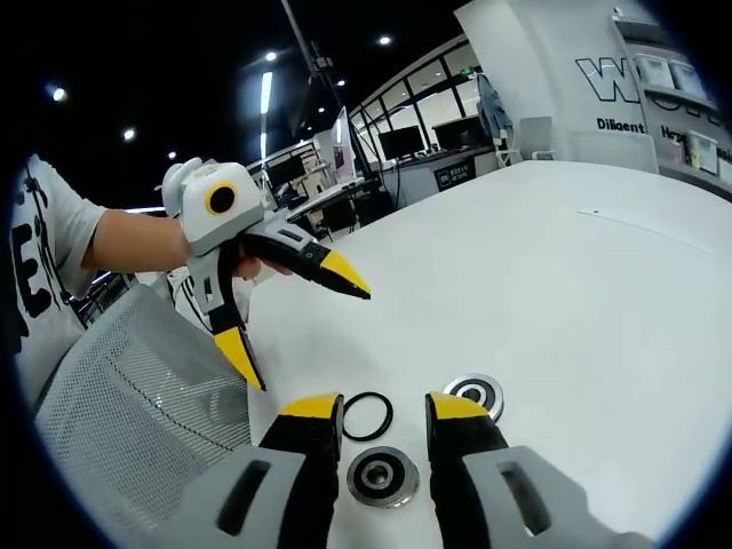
Say the depth of the bare wheel near (383, 475). Answer: 0.106 meters
farther from camera: the spot at (196, 240) or the spot at (536, 252)? Answer: the spot at (536, 252)
closest to cam between the spot at (480, 310) and the spot at (419, 190)? Answer: the spot at (480, 310)
Report the depth value at the spot at (305, 364). Answer: 0.245 meters
From where this photo was taken, how far away is the spot at (229, 109)? Answer: 2.408 meters
How much distance separates the camera from the spot at (348, 348)? Answer: 0.246 meters
I want to know how far the bare wheel near (383, 475) is from the spot at (536, 252). Answer: 0.302 meters
